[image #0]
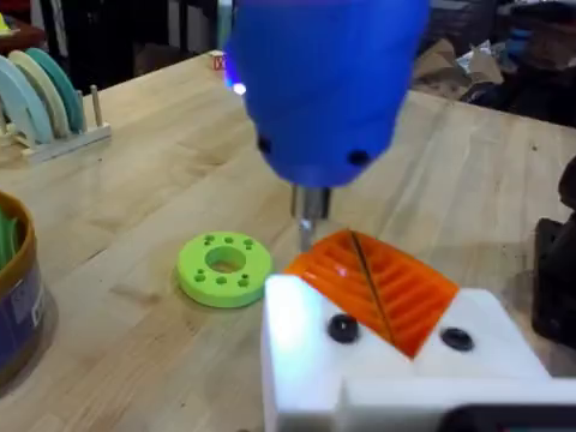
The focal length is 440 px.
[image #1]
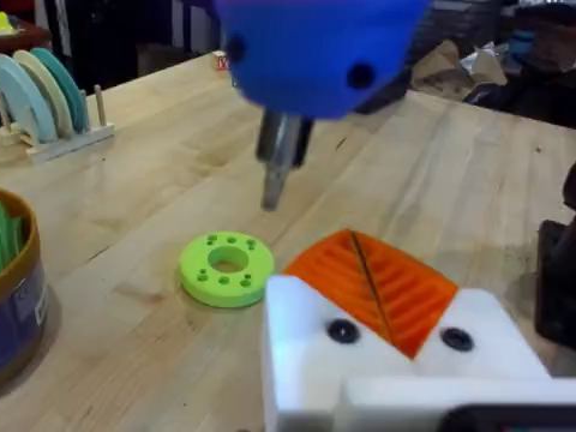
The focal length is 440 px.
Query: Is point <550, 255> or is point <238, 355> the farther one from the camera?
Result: Point <550, 255> is deeper.
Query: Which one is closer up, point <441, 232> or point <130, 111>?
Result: Point <441, 232> is nearer.
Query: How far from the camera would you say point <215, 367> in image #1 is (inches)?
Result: I'd say 12.8 inches.
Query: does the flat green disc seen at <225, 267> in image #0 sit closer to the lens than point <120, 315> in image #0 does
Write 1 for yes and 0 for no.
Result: 0
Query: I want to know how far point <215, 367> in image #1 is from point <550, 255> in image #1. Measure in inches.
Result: About 14.3 inches apart.
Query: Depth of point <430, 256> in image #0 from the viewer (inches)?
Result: About 18.8 inches.
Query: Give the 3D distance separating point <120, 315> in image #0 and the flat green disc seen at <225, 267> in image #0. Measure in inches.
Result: Around 4.1 inches, point to point.
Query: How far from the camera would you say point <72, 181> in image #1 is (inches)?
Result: 19.9 inches from the camera.
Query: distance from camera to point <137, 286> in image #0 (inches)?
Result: Somewhere near 15.0 inches.
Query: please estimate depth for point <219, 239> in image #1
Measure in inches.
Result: It's roughly 16.6 inches from the lens.
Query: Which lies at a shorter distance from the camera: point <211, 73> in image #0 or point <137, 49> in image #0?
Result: Point <211, 73> in image #0 sits closer.
